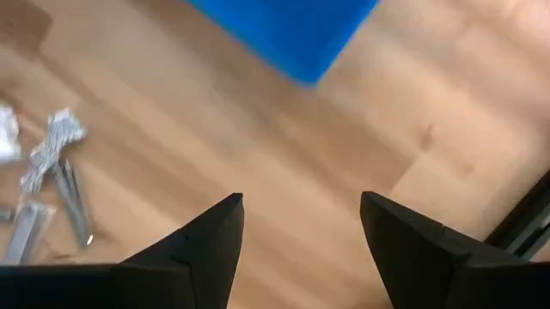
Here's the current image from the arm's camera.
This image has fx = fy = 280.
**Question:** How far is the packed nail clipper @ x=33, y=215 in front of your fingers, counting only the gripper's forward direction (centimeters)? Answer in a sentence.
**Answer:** In the gripper's forward direction, the gap from the tips to the packed nail clipper @ x=33, y=215 measures 11.6 cm.

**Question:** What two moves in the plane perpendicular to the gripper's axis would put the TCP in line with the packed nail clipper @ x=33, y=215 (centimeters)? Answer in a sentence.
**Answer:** To line the gripper up with the packed nail clipper @ x=33, y=215 in its own frame, it should move 23.2 cm left and 8.2 cm down.

